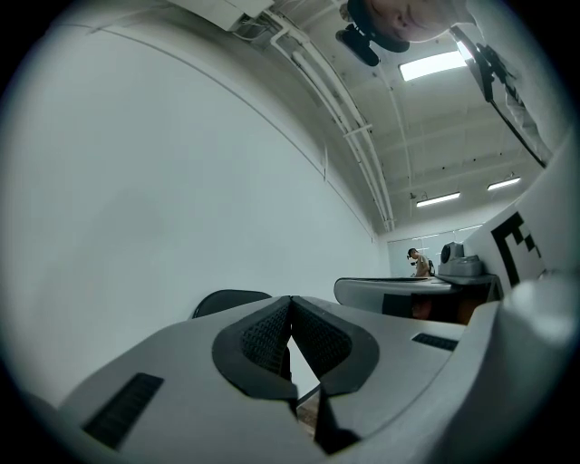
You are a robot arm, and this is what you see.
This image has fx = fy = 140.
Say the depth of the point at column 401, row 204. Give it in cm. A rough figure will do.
The camera is 321 cm from the point at column 401, row 204.
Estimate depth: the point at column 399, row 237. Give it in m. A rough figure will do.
3.18 m from the camera.
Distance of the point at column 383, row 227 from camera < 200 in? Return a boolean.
true
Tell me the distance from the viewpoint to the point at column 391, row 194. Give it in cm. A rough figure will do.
The depth is 320 cm.
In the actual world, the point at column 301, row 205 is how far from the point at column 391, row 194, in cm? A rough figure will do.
Straight line: 362 cm.
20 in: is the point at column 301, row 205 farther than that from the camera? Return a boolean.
true
